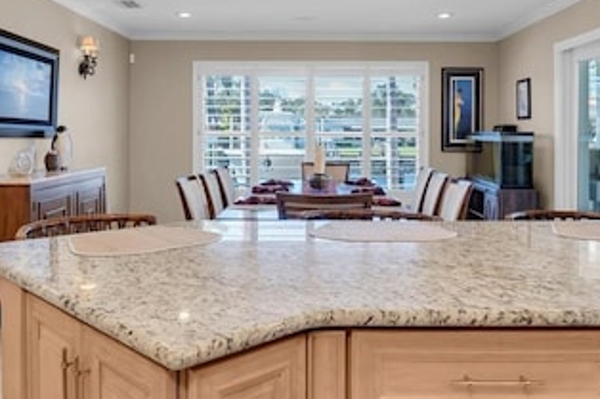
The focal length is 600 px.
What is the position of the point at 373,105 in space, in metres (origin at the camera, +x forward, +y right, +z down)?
(6.85, 0.85, -1.10)

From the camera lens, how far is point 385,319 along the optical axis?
1.13 m

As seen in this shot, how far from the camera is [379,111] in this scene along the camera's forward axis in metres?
6.86

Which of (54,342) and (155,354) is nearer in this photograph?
(155,354)

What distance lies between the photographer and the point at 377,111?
6.86m

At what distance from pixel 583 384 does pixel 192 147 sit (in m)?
5.93

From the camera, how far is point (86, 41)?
511cm

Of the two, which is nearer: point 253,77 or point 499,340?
point 499,340

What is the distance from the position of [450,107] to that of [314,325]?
6053 mm

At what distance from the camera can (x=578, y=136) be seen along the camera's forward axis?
5058 mm

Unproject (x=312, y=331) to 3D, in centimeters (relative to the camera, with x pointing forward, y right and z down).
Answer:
(114, 2, 24)

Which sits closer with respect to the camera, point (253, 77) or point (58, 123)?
point (58, 123)

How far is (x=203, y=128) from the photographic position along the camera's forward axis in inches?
268

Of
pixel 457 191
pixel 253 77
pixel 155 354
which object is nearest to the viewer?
pixel 155 354

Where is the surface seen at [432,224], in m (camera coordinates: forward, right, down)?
(2.15, 0.47, 0.08)

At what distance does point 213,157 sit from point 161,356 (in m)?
6.02

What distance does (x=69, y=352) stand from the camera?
1252 mm

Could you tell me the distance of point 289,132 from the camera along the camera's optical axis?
270 inches

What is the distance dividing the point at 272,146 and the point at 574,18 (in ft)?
11.3

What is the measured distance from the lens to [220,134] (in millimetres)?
6822

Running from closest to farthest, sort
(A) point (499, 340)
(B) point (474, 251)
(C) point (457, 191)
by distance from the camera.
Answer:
1. (A) point (499, 340)
2. (B) point (474, 251)
3. (C) point (457, 191)

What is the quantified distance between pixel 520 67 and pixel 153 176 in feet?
13.6

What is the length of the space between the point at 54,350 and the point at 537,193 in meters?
5.12
